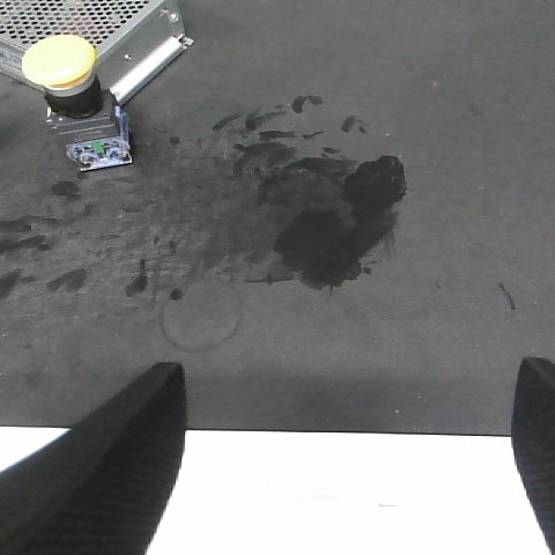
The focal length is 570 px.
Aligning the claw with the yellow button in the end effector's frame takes 15.6 centimetres to the left and 5.9 centimetres up.
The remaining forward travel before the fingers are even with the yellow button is 23.2 centimetres.
